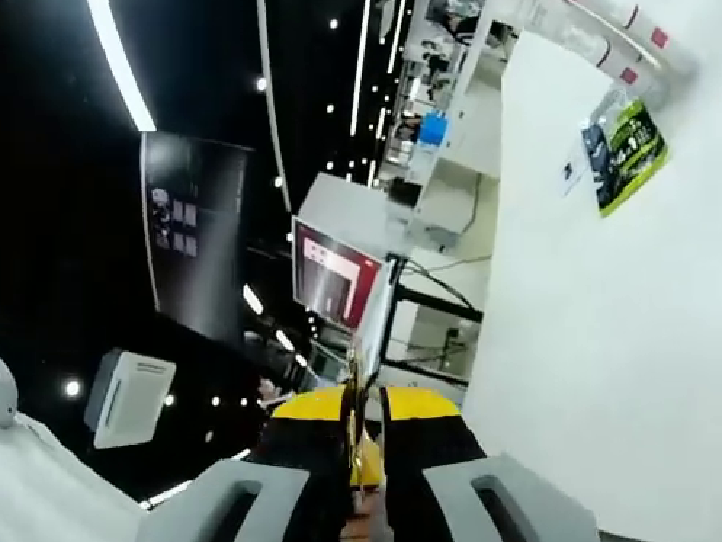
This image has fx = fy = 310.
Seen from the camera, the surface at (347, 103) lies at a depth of 194 in.
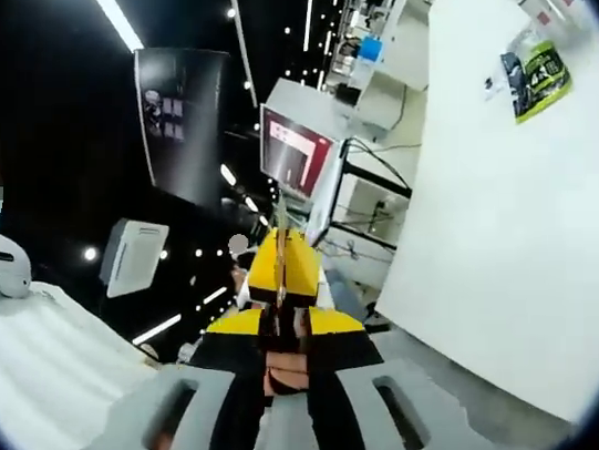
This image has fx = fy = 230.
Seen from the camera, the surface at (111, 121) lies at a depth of 59 in.
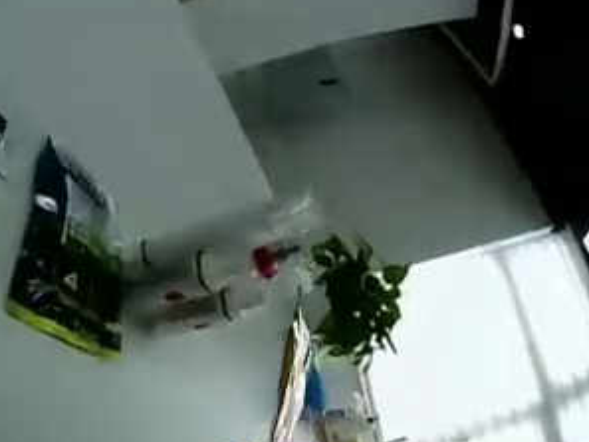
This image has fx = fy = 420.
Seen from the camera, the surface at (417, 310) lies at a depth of 101 in.
